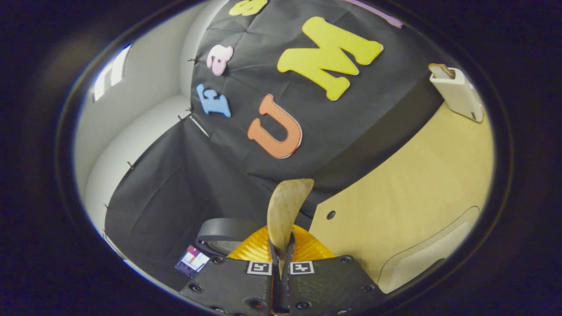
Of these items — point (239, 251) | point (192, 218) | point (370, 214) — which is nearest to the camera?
point (239, 251)

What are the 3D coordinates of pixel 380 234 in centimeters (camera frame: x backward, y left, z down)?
(-30.3, -29.5, 21.4)

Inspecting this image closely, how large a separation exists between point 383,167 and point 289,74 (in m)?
0.589

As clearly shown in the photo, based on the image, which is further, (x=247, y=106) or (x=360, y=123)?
(x=247, y=106)

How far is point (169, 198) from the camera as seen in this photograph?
848 millimetres

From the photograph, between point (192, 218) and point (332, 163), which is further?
point (192, 218)

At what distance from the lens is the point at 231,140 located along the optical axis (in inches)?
36.62

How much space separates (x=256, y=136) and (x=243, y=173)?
36.3 centimetres

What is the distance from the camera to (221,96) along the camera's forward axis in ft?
2.353

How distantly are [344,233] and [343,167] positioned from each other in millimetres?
369

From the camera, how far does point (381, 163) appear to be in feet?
1.816

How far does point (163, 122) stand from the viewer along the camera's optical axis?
1420 mm

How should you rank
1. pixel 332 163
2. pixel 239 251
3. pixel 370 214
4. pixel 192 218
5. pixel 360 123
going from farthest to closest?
pixel 192 218, pixel 332 163, pixel 360 123, pixel 370 214, pixel 239 251

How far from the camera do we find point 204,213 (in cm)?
89.9

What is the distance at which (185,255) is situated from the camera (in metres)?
0.863

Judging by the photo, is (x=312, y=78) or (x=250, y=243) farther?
(x=312, y=78)

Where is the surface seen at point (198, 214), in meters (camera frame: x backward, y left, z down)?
(-0.892, 0.602, 0.369)

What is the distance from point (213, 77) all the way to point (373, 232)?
1.138 meters

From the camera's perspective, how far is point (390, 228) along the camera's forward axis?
0.937 feet

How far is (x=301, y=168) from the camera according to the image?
0.806 m

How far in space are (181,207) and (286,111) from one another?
1044mm

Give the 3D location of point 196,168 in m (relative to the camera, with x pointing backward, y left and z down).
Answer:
(-0.977, 0.645, -0.018)

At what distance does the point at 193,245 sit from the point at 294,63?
1.565m
